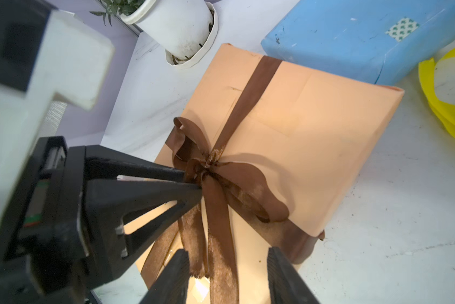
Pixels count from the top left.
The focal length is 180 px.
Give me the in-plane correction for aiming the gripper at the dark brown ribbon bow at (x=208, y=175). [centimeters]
Left 1.6 cm and up 0.5 cm
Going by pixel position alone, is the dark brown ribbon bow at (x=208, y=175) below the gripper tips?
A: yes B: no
B
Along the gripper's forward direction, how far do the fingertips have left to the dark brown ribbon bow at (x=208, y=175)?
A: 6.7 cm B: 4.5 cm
A
